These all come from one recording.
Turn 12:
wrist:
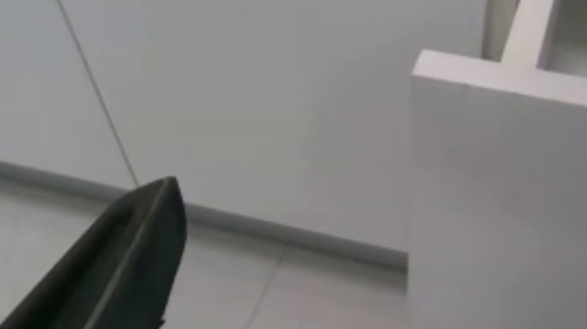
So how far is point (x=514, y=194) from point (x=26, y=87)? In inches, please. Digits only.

24

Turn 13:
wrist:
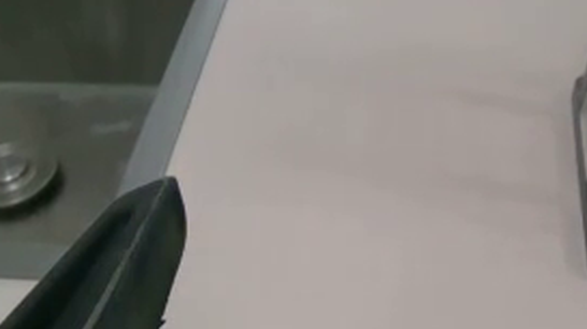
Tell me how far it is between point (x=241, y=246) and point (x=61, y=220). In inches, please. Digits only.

12

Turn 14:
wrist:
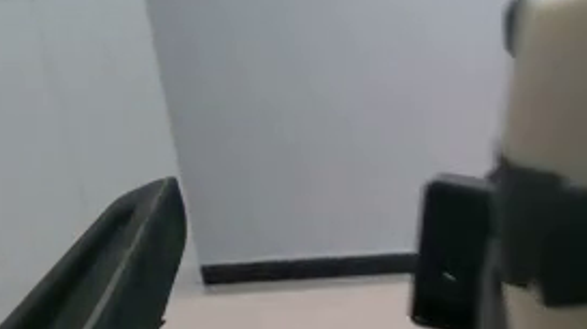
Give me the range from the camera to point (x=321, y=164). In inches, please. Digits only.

62

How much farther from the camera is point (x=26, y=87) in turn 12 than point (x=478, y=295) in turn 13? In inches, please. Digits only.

18

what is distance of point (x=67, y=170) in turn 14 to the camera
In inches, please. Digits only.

42

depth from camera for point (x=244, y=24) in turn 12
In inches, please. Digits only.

24

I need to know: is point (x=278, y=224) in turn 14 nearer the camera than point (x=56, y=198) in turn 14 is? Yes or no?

no

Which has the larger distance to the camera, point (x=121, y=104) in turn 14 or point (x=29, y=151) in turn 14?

point (x=121, y=104) in turn 14

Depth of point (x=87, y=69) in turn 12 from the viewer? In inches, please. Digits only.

29

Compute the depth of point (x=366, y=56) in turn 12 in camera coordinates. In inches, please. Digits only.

23

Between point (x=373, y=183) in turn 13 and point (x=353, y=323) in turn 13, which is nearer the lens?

point (x=353, y=323) in turn 13

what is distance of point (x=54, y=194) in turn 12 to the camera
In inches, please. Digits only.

39

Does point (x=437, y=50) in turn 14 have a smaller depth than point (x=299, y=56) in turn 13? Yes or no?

no

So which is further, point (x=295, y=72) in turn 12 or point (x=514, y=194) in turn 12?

point (x=295, y=72) in turn 12

